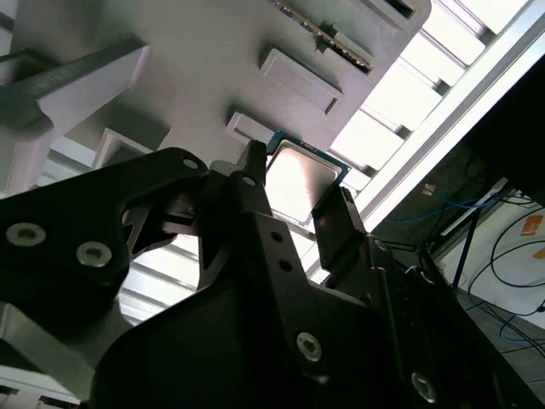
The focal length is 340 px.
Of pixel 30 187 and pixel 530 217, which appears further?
pixel 530 217

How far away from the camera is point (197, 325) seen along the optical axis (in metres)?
0.065

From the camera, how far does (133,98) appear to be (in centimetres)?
23.4

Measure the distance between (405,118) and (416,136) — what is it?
18 mm

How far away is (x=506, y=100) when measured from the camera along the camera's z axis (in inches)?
42.24

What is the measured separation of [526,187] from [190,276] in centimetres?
91.5

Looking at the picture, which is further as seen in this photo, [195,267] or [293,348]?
[195,267]

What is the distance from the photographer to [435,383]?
69 millimetres

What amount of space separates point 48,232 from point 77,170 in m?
0.240

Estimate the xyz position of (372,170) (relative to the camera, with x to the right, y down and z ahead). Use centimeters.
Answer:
(8.3, -2.6, 27.7)

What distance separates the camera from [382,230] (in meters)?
1.401

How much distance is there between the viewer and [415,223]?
1.381m

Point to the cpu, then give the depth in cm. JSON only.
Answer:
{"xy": [301, 178], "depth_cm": 14.9}

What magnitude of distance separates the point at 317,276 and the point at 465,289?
4.295 feet

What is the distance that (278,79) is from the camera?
0.721 feet

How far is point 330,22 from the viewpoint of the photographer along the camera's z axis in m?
0.210

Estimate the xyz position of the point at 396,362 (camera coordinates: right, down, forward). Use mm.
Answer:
(26, 33, 69)

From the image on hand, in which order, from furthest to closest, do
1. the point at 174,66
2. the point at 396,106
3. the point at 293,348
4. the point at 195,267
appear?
the point at 195,267 → the point at 396,106 → the point at 174,66 → the point at 293,348
